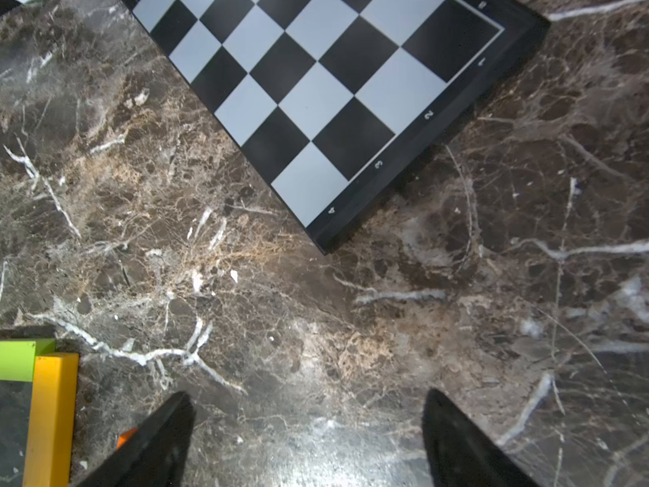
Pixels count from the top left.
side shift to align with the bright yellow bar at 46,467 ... 0.190 metres left.
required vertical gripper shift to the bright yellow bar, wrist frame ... 0.141 metres down.
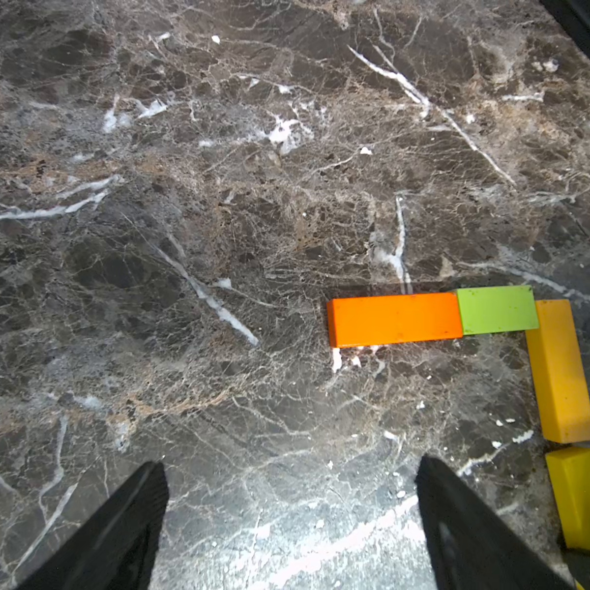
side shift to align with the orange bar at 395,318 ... 0.070 metres right.
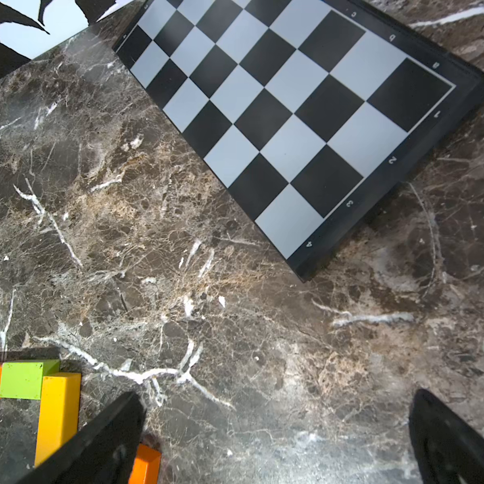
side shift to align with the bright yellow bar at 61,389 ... 0.181 metres left.
